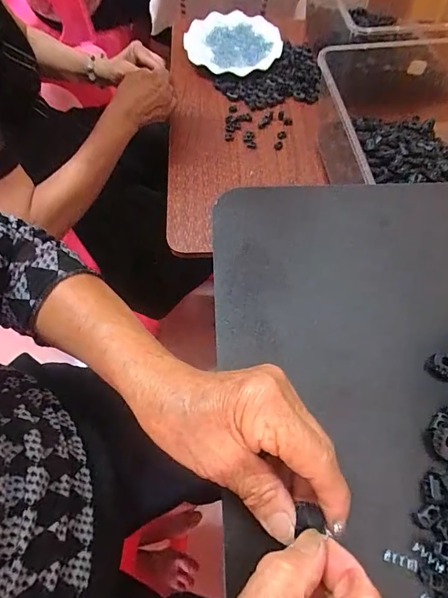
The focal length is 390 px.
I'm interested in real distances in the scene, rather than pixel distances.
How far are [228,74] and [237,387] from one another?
2.285ft

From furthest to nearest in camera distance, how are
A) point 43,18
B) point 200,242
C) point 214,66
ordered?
point 43,18 > point 214,66 > point 200,242

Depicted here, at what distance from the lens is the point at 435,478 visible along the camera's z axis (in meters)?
0.239

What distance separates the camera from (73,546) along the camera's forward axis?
276 mm

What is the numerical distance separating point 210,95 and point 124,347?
0.631 m

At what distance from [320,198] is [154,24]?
93.7cm

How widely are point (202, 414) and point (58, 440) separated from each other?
169 millimetres

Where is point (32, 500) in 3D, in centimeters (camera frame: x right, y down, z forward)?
(-12.6, 13.3, 25.6)

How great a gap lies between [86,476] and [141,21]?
1.258 m

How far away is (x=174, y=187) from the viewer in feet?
2.057

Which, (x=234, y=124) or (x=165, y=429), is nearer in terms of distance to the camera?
(x=165, y=429)

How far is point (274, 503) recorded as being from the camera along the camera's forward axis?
198 millimetres

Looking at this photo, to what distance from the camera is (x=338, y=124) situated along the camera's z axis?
0.615 metres

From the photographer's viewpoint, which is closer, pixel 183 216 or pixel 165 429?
pixel 165 429

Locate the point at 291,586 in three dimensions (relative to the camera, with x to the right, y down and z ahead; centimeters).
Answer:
(2.8, 11.8, 15.6)

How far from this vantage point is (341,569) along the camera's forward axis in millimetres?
173

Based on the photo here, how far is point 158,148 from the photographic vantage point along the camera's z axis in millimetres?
640

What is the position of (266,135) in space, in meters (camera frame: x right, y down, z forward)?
(0.074, -0.280, 0.673)

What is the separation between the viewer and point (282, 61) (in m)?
0.774

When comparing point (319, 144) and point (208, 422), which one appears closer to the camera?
point (208, 422)

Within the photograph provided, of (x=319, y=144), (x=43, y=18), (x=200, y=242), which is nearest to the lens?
(x=200, y=242)

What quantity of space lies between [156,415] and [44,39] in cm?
85.2

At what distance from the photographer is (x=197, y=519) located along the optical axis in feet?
2.496
